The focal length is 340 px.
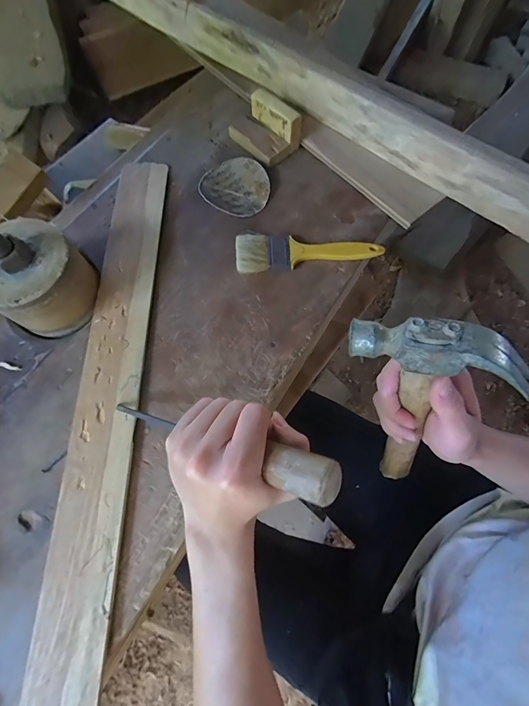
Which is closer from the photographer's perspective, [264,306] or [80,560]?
[80,560]

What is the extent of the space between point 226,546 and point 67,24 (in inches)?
77.54

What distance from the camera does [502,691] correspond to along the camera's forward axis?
24.1cm

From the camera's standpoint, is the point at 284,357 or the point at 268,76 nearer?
the point at 284,357

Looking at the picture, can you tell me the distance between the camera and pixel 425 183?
1.401 ft

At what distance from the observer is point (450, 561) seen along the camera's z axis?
39.5 cm

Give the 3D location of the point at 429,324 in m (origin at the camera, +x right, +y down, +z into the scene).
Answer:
(0.111, -0.019, 0.227)

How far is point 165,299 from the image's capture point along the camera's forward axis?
39.9 cm

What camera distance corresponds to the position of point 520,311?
1.175 m

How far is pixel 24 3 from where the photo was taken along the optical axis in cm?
123.4

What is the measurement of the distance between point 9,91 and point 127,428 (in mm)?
1493

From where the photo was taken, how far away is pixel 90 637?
0.289 m

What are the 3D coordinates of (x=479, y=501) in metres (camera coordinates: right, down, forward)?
(0.295, 0.204, 0.464)

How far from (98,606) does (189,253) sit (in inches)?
14.54

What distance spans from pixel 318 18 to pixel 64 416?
6.764 ft

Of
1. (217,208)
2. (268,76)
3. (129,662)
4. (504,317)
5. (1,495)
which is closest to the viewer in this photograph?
(1,495)

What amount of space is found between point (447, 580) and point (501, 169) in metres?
0.465

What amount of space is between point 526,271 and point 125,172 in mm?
1270

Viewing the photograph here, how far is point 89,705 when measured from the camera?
0.277 m

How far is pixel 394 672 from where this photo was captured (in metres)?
0.361

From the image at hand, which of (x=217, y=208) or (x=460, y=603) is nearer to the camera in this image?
(x=460, y=603)

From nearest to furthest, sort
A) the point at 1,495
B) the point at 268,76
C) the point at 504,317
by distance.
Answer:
the point at 1,495
the point at 268,76
the point at 504,317

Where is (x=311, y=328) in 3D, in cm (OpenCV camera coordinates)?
(5.3, -2.8, 38.6)
